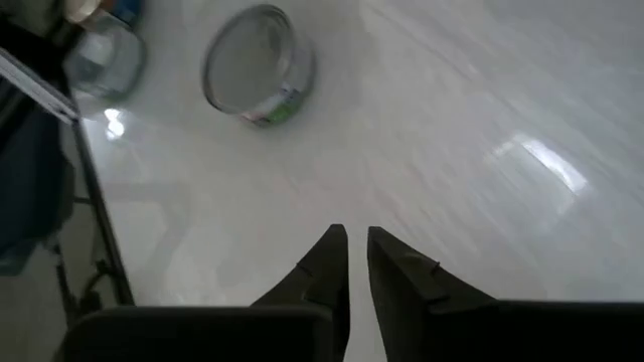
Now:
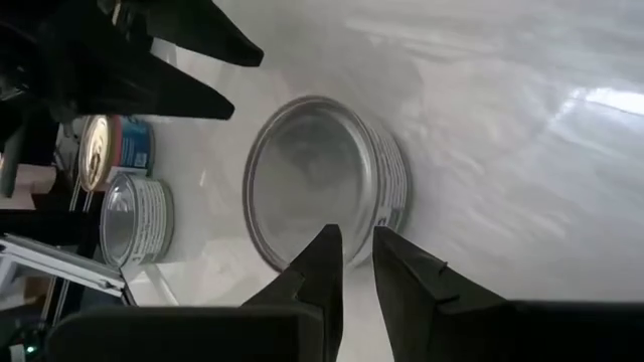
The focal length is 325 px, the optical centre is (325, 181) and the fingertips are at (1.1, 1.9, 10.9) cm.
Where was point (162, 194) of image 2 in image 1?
[138, 49]
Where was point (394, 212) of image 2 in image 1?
[295, 91]
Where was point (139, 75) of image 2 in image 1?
out of view
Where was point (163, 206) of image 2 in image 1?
[136, 57]
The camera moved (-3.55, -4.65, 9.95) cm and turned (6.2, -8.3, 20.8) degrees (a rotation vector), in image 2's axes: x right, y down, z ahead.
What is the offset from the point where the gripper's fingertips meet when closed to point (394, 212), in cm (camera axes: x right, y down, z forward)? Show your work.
Same point in image 1: (295, 91)
Lens distortion: small
Corrected for the turn = (295, 91) rotated by (-6.2, 8.3, -20.8) degrees = (318, 135)
Shift in y = 135 − 212 = -77 px
Pixels from centre = 135 − 181 = -46 px
Depth = (focal length × move down − pixels from centre × move ahead) ÷ shift = (325 × (-4.65) − (-46) × 9.95) ÷ (-77) = (-1511.25 − (-457.7)) ÷ (-77) = -1053.55 ÷ (-77) = 13.7 cm
Right of the camera = (x − centre x) × depth ÷ focal length = (394 − 325) × 13.7 ÷ 325 = 2.9 cm
Down from the camera = (y − centre y) × depth ÷ focal length = (212 − 181) × 13.7 ÷ 325 = 1.3 cm
From the fingertips = (right, down, depth) − fingertips = (2.9, 1.3, 13.7) − (1.1, 1.9, 10.9) = (1.8, -0.6, 2.8) cm
Between the fingers? no
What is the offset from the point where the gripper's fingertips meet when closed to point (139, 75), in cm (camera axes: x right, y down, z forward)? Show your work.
Same point in image 1: out of view, so can't triangulate
Depth by eye ≈ 16.0 cm
Right of the camera ≈ -9.3 cm
Down from the camera ≈ -5.3 cm
From the fingertips = (right, down, depth) − fingertips = (-9.3, -5.3, 16.0) − (1.1, 1.9, 10.9) = (-10.4, -7.2, 5.1) cm
Between the fingers? no
